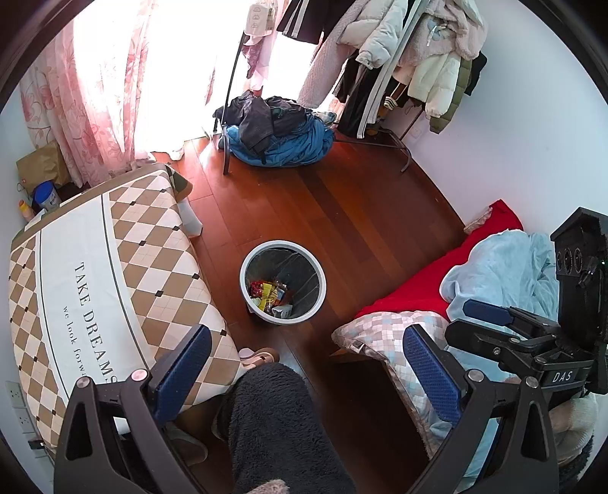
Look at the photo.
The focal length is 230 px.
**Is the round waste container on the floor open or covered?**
The round waste container is open.

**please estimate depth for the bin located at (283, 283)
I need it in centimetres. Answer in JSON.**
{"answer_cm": 83.3}

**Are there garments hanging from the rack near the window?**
Yes, there are.

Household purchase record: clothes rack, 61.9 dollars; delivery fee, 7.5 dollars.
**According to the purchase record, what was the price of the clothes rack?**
61.9 dollars

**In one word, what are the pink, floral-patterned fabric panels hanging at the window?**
Curtains

